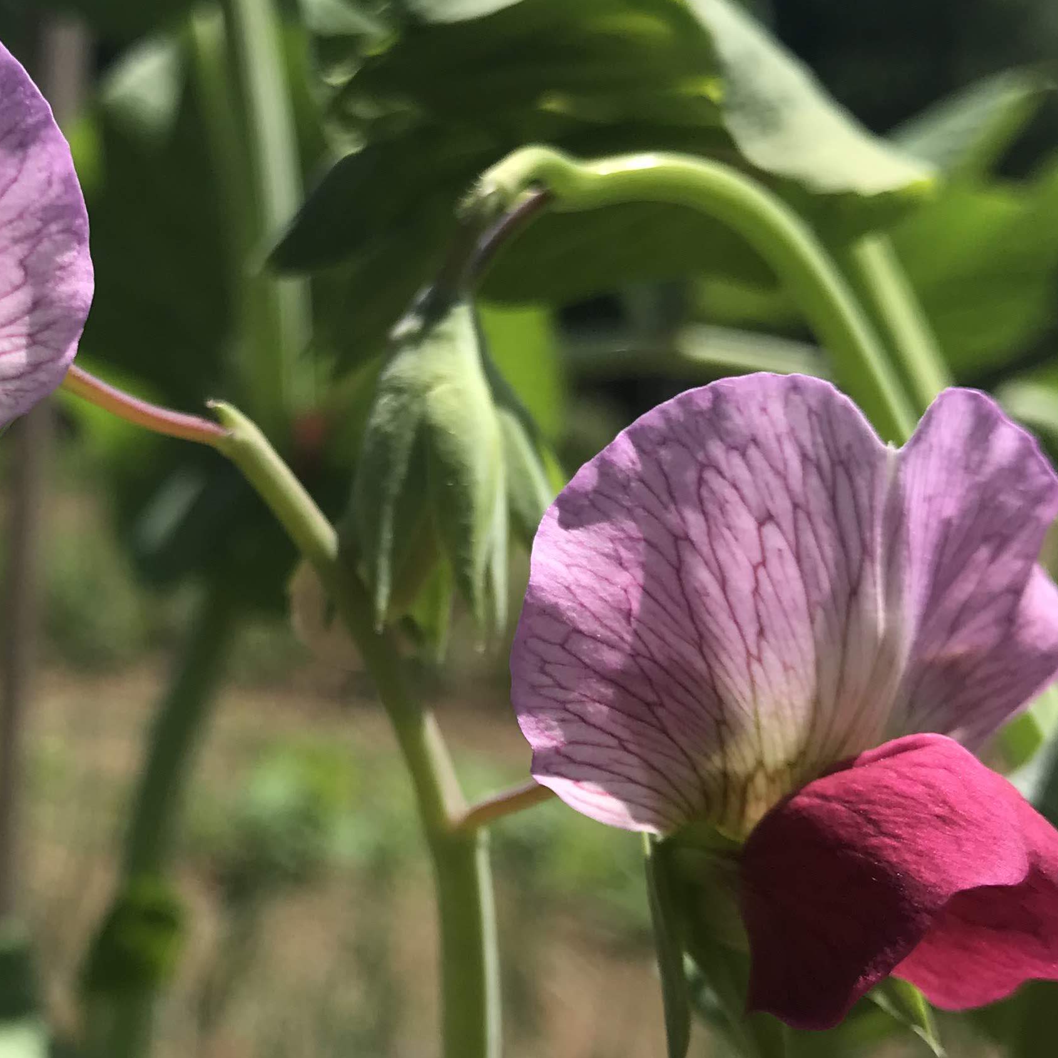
**Depth reading at the pea flower at (822, 683)?**
110 millimeters

**Tell me how far into the scene the spot at pixel (579, 55) sits, measured from the camera.**
137 millimeters

**Estimate depth: the spot at pixel (876, 585).**
109 millimeters

**Estimate the camera's range to the spot at pixel (531, 56).**
137 millimeters

**Does the spot at pixel (556, 655) sit beyond the 67 millimeters mark from the camera?**
Yes

